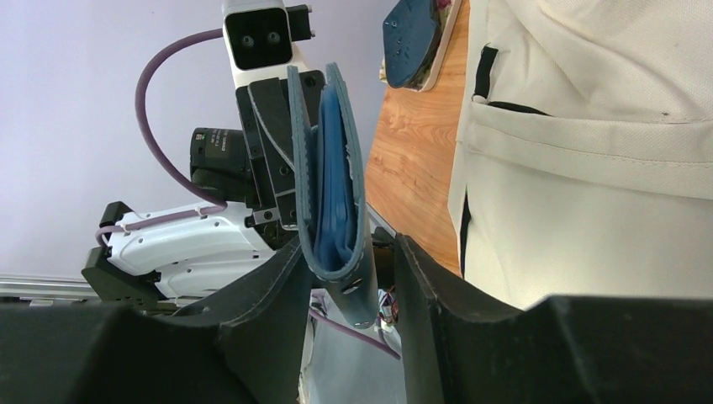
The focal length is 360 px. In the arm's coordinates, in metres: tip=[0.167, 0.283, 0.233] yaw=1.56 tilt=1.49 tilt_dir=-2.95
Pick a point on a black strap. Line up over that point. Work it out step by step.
Black strap: pixel (488, 52)
Going straight down, the gripper lands at: (615, 280)
Offset right in the image ≈ -0.012 m
Offset up in the image ≈ 0.180 m
Image right, in the arm's axes = (cos(yaw), sin(yaw)) = (cos(1.56), sin(1.56)) = (0.011, 1.000)
Image up, in the arm's axes = (-sin(yaw), cos(yaw)) = (-1.000, 0.011)
Move = offset right × image right + offset up × image up = -0.012 × (0.011, 1.000) + 0.180 × (-1.000, 0.011) = (-0.180, -0.010) m
Target = tip + move = (0.167, 0.283) + (-0.180, -0.010) = (-0.013, 0.273) m
Distance to move = √((-0.180)² + (-0.010)²) = 0.180 m
Lined up before moving (within 0.02 m)? 0.180 ≥ 0.02, so no
